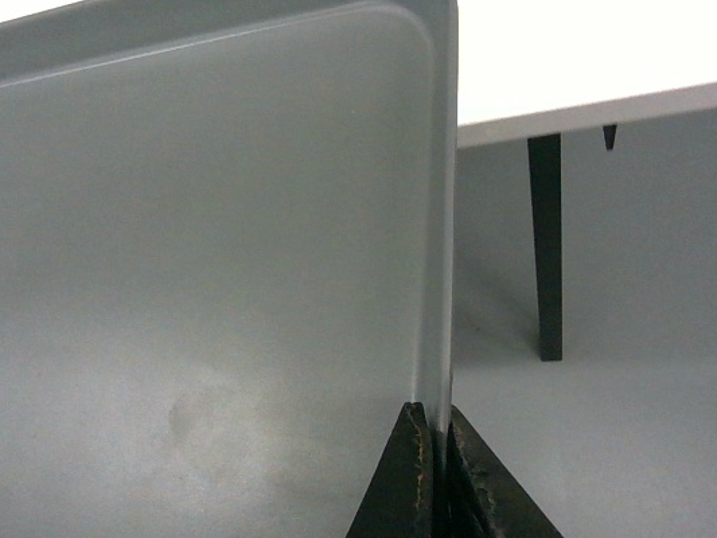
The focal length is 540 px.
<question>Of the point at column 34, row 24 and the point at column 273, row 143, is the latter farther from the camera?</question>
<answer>No.</answer>
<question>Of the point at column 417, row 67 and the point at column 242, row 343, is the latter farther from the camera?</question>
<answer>No.</answer>
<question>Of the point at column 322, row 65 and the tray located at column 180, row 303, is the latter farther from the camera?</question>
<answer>No.</answer>
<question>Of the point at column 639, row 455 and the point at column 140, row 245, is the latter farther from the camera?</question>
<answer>No.</answer>
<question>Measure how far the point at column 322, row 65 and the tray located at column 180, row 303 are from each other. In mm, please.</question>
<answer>79</answer>
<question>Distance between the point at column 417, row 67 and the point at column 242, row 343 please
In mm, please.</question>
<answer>85</answer>
